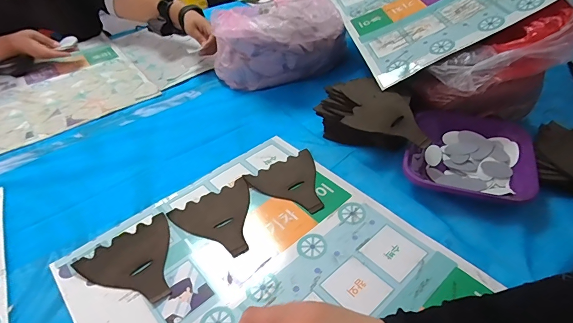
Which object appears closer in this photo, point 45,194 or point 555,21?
point 555,21

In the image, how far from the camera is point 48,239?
519mm

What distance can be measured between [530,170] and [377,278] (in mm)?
287

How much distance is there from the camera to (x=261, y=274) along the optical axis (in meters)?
0.438

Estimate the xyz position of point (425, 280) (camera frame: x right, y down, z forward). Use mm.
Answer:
(169, 144, 406)

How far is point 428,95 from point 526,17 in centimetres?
19.1

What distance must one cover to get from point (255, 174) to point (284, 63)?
26.0 centimetres

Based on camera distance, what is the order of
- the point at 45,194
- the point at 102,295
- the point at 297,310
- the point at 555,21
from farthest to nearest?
the point at 45,194 → the point at 555,21 → the point at 102,295 → the point at 297,310

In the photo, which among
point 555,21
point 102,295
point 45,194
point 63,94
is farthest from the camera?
point 63,94

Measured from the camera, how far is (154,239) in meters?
0.493

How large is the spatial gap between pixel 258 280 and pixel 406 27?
52.7 centimetres

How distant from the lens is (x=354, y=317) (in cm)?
25.6

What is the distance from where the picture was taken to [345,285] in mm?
412

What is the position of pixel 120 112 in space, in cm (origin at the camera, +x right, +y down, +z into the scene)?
(-33.2, -9.7, 74.5)

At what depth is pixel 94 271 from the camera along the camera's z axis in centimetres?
46.5

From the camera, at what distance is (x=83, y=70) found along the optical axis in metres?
0.903

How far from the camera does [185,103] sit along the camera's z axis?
0.739m

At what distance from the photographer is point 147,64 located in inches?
35.25

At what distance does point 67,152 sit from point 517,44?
30.37 inches

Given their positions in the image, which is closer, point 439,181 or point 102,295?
point 102,295

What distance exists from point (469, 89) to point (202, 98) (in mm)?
507

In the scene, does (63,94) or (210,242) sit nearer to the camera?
(210,242)

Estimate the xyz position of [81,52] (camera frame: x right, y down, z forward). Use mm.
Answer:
(-532, -284, 983)
